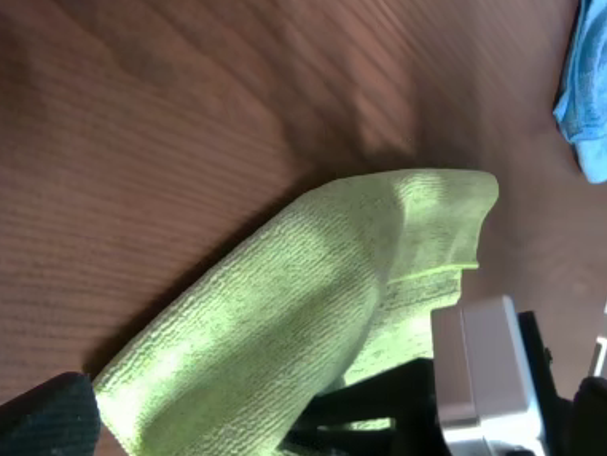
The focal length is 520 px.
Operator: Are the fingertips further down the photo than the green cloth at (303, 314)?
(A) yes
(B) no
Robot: A
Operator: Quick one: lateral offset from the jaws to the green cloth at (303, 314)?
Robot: 0.4 inches left
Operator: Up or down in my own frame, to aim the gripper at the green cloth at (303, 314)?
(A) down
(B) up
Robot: A
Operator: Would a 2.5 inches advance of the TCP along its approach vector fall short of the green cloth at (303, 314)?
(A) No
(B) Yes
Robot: B
